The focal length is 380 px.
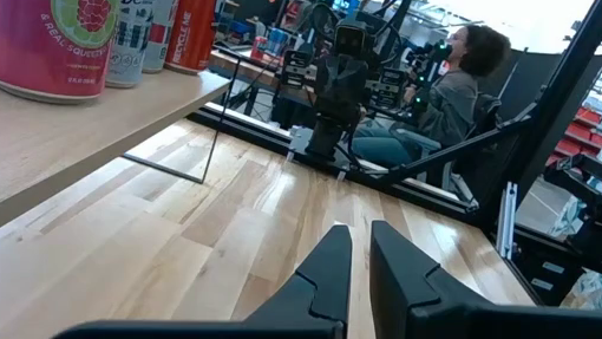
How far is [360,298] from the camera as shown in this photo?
3.71 inches

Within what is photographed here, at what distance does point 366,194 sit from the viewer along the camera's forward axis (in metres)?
0.73

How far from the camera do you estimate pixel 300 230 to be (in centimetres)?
51.1

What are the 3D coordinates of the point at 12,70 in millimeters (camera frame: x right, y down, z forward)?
(-158, -54, 214)

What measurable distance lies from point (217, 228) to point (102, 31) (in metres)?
0.27

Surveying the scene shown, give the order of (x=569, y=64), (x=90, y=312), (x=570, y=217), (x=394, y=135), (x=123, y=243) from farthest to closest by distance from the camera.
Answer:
(x=570, y=217) → (x=394, y=135) → (x=569, y=64) → (x=123, y=243) → (x=90, y=312)

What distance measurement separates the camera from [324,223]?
1.812 ft

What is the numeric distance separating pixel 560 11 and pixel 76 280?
5.30 metres

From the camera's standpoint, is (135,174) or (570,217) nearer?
(135,174)

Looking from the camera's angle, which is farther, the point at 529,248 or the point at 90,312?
the point at 529,248

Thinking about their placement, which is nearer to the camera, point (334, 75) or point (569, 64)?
point (334, 75)

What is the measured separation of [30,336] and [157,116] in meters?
0.17

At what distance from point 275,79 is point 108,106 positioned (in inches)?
59.61

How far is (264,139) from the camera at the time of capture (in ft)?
2.54

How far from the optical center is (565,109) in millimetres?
693

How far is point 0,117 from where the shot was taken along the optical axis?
198mm

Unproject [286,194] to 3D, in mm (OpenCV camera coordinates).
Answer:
(-23, 39, 603)

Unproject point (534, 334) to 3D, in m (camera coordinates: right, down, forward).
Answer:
(0.022, 0.015, 0.034)

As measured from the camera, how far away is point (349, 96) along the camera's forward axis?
23.02 inches

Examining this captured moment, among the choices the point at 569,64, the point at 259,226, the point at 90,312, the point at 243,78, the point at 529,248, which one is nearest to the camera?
the point at 90,312

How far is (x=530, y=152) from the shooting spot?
714 millimetres

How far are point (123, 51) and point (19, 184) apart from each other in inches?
6.65

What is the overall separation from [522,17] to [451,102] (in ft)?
11.40
